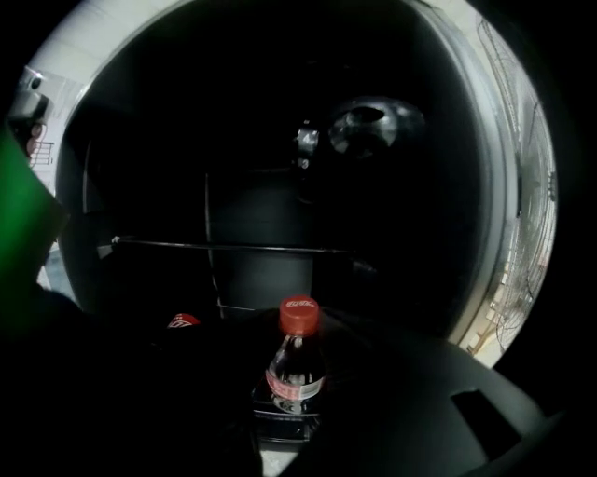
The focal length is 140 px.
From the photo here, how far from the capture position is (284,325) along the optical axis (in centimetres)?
9.6

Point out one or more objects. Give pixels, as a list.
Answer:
- cola bottle (297,364)

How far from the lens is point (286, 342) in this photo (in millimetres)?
93

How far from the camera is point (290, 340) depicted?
0.094m
